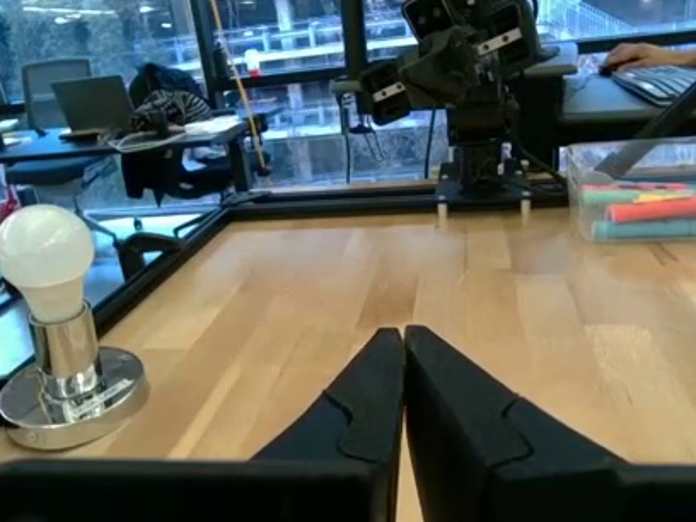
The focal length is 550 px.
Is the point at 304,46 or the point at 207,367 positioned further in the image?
the point at 304,46

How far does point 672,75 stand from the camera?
1.09 metres

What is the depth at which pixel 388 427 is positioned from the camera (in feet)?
0.22

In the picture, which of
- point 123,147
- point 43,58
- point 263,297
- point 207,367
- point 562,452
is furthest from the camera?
point 43,58

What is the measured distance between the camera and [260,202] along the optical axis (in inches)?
34.83

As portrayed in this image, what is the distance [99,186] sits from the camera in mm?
3253

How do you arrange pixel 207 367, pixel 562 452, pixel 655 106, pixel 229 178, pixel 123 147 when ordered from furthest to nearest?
pixel 229 178, pixel 123 147, pixel 655 106, pixel 207 367, pixel 562 452

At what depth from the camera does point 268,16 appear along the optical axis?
3074mm

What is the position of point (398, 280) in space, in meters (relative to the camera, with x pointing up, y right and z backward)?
(-0.021, 0.054, -0.596)

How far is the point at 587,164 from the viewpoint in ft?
2.34

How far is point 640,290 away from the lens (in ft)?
1.70

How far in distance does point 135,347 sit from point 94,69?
3308mm

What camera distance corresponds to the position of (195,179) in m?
2.90

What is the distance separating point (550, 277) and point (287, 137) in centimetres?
276.1

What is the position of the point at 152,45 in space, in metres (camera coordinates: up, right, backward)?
(1.268, -1.147, -3.227)

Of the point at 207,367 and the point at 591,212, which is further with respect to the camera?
the point at 591,212

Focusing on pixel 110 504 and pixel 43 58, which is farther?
pixel 43 58

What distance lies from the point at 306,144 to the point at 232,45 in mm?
702

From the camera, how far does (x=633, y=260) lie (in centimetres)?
58.6

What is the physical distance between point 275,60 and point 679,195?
286.4 cm

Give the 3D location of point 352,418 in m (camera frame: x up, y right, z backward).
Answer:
(-0.019, 0.001, -0.068)

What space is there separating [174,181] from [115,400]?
2.69 meters

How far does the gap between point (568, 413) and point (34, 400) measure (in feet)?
1.25
